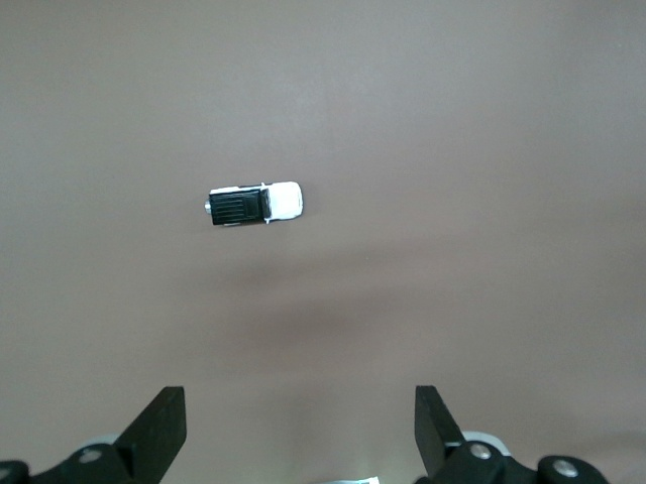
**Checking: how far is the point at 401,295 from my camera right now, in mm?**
approx. 609 mm

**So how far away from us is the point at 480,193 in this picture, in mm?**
approx. 580 mm

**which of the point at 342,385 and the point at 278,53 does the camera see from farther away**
the point at 342,385

